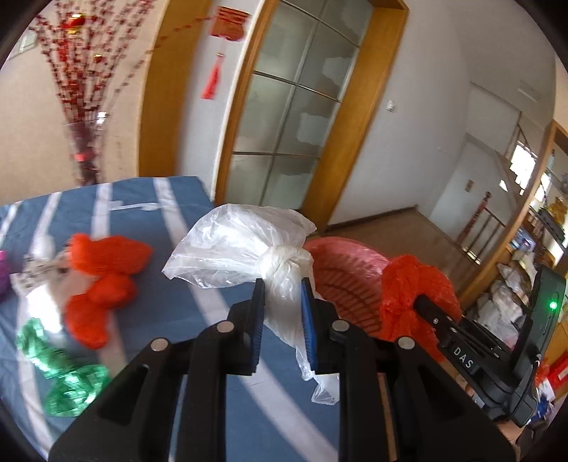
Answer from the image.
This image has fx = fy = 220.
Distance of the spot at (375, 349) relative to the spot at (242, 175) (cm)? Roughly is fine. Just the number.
142
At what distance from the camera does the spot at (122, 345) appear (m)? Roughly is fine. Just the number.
0.15
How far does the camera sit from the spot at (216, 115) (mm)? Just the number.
760
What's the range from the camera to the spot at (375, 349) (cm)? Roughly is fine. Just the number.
7
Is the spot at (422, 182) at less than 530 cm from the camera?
yep
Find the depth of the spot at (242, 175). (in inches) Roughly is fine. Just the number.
55
